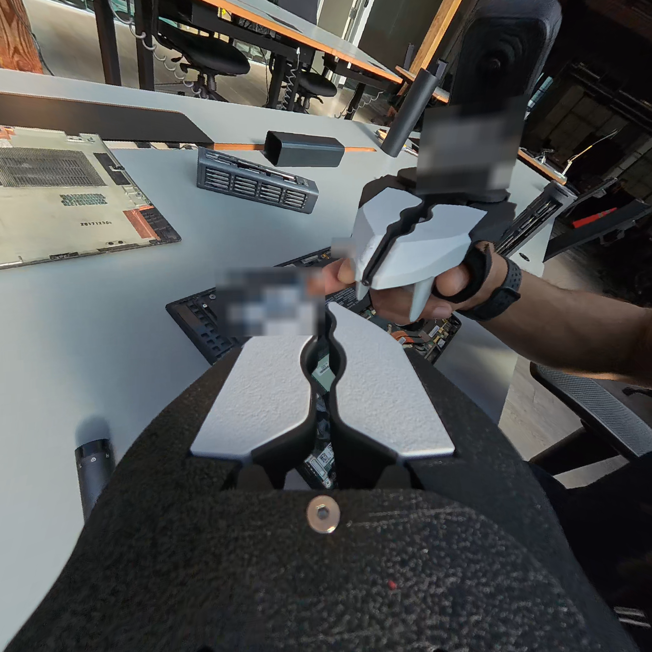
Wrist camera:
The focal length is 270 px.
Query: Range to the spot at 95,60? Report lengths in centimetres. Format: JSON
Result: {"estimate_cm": 206.4}
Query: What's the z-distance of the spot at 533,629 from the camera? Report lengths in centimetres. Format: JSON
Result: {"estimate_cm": 3.7}
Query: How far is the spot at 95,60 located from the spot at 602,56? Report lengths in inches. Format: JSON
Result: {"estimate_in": 296.8}
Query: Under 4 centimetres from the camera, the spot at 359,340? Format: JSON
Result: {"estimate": false}
